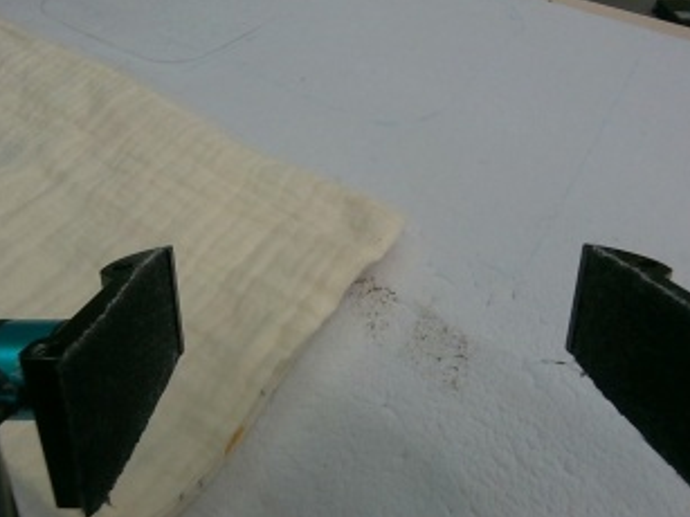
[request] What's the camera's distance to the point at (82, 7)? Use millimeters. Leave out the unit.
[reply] 311
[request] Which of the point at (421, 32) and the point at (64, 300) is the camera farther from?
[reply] point at (421, 32)
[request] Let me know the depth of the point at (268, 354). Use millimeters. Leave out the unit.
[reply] 158
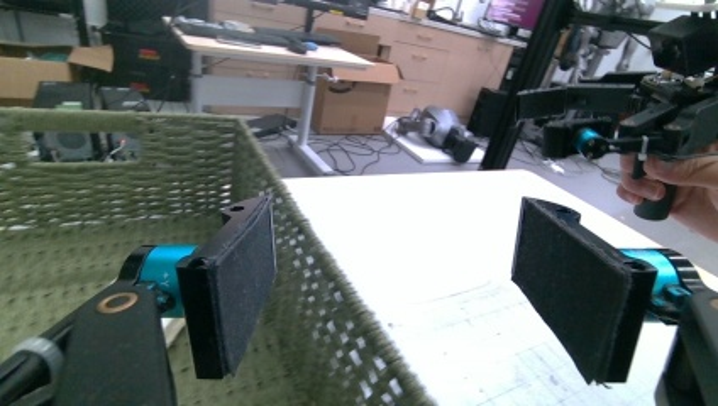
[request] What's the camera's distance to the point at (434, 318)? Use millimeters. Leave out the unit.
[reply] 351
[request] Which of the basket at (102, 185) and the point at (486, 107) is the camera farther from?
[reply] point at (486, 107)
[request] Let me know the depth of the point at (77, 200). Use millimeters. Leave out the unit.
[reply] 338
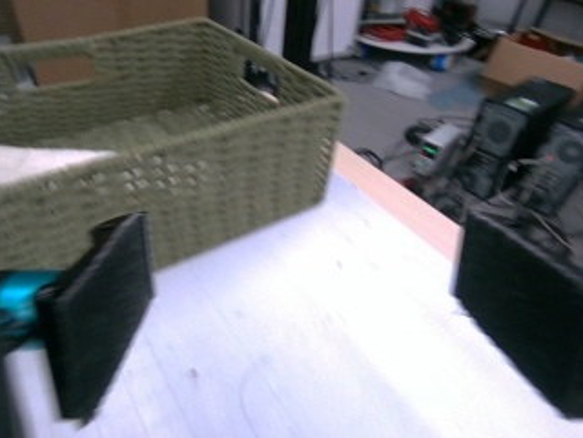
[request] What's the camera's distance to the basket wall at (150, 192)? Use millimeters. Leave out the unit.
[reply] 275
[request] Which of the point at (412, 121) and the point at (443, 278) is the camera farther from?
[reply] point at (412, 121)
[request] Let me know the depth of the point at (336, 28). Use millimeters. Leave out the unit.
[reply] 2195
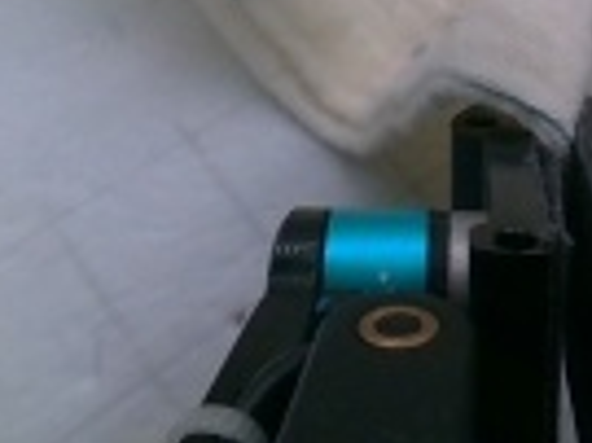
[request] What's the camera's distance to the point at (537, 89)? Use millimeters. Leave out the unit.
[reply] 93
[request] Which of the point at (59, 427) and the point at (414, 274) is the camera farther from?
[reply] point at (59, 427)
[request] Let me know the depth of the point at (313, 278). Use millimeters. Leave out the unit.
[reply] 81
